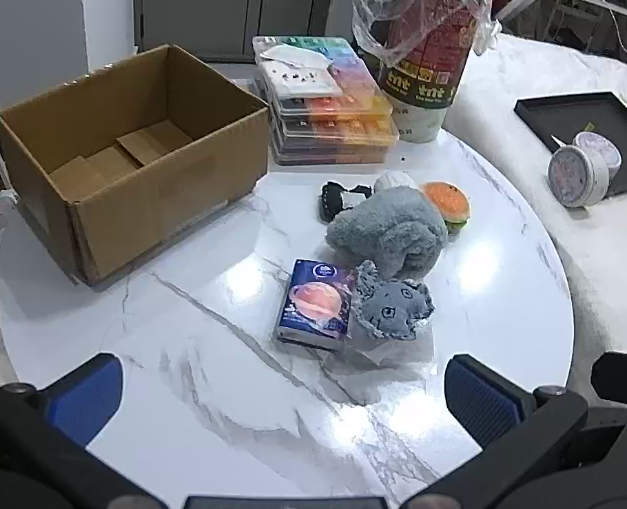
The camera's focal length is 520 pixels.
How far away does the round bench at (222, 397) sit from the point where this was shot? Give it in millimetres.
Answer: 359 mm from the camera.
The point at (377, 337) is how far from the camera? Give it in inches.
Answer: Somewhere near 13.7 in.
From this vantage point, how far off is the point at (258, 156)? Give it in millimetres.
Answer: 459 mm, roughly.
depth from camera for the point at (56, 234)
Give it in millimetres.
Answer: 373 mm from the camera.
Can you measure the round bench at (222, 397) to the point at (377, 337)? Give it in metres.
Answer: 0.120 m
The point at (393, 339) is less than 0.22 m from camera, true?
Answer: no
